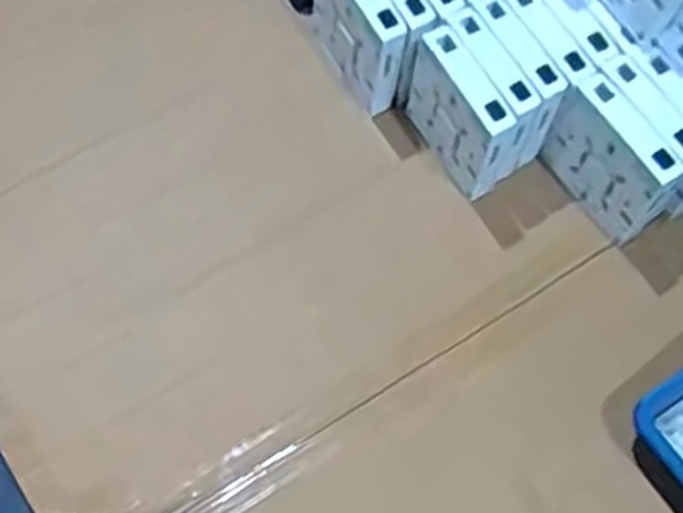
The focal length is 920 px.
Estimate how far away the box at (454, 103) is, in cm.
61.6
